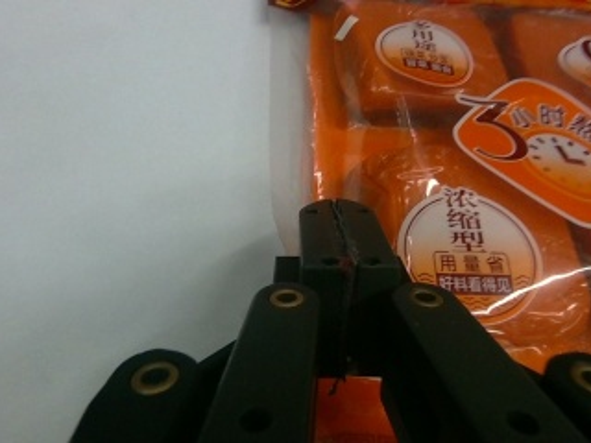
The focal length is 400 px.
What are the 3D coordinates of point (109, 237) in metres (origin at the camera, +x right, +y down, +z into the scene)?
(-0.055, 0.005, 0.119)

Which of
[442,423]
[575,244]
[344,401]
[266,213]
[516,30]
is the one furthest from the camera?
[516,30]

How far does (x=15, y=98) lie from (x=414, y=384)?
159 mm

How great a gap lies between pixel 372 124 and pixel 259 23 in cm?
8.2

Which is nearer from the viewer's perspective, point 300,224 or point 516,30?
point 300,224

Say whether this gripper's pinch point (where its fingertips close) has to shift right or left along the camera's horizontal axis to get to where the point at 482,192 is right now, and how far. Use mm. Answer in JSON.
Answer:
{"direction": "right", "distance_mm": 41}

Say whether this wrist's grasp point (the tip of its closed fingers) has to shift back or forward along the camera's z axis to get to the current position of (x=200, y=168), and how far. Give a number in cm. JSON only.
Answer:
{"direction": "forward", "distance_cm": 2.1}

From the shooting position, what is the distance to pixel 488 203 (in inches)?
4.19

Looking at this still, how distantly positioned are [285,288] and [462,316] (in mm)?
31

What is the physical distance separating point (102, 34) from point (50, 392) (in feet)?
0.450

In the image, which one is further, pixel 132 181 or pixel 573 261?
pixel 132 181

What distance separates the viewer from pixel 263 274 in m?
0.118

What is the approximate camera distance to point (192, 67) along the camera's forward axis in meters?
0.158

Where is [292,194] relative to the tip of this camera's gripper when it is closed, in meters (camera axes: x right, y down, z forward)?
(-0.011, -0.016, 0.019)

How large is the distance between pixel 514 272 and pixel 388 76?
74 mm

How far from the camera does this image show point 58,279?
0.111 m

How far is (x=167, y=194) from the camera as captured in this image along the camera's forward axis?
0.128m

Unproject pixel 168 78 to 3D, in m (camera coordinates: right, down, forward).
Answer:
(-0.049, -0.055, 0.154)

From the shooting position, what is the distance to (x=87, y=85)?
14.8cm

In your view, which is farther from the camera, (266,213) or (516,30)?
(516,30)

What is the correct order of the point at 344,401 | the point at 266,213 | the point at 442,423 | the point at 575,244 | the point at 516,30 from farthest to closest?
the point at 516,30
the point at 266,213
the point at 575,244
the point at 344,401
the point at 442,423

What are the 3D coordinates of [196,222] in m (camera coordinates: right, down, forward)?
(-0.031, 0.000, 0.124)

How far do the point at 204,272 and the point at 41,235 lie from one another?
0.049 meters

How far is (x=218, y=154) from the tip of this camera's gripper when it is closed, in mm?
53

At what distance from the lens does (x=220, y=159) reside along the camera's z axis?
137mm

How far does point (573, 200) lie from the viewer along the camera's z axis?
11.1 cm

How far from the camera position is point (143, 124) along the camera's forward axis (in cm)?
14.1
